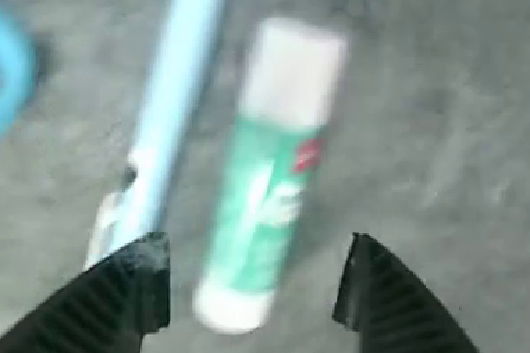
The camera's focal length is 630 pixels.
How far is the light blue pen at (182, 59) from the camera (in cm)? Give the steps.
Physical size ≈ 1.4 cm
Opposite edges: (154, 52), (209, 67)
Size in the image = √((209 − 154)² + (67 − 52)²) = 57 px
Distance from the camera = focal length × physical size ÷ size in the image = 630 × 1.4 ÷ 57 = 15.5 cm
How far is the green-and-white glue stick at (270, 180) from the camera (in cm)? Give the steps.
Physical size ≈ 2.1 cm
Opposite edges: (224, 168), (304, 189)
Size in the image = √((304 − 224)² + (189 − 168)²) = 83 px
Distance from the camera = focal length × physical size ÷ size in the image = 630 × 2.1 ÷ 83 = 15.9 cm
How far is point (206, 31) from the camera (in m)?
0.15
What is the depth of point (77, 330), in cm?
10.0
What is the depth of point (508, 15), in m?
0.15
